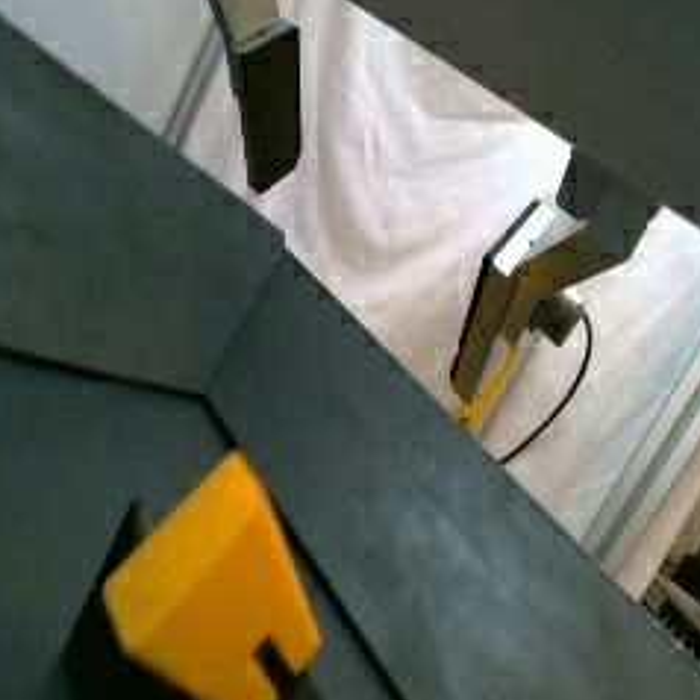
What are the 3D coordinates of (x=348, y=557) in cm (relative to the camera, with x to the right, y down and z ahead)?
(-0.2, 14.1, 41.6)

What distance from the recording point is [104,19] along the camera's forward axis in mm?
829

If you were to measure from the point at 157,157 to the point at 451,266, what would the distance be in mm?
383

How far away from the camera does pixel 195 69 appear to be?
94.5 cm

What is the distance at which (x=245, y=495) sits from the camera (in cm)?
15.1

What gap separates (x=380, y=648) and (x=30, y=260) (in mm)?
372

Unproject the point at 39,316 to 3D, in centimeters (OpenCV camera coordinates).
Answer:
(-25.4, -2.1, 36.4)

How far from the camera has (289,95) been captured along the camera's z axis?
0.147m

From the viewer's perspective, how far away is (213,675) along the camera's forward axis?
0.179m

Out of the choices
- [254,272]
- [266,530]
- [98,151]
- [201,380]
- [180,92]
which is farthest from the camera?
[180,92]

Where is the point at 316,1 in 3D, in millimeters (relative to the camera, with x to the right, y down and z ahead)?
(-63, -483, 841)

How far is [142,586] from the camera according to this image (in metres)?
0.140

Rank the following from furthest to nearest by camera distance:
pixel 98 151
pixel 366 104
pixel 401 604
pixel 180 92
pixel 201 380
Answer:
pixel 180 92 > pixel 366 104 > pixel 201 380 > pixel 98 151 > pixel 401 604

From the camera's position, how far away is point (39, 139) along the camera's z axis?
37.6 cm

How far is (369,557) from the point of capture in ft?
1.369

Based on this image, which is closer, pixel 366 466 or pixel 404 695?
pixel 404 695

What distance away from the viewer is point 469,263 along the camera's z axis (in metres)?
0.625

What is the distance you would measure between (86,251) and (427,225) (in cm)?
44.9

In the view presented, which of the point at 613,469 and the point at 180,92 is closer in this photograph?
the point at 613,469

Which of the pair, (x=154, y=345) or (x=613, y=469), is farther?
(x=613, y=469)

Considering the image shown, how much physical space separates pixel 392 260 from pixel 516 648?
42.5 centimetres

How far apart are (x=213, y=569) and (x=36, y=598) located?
153 mm

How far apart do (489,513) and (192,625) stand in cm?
35.7
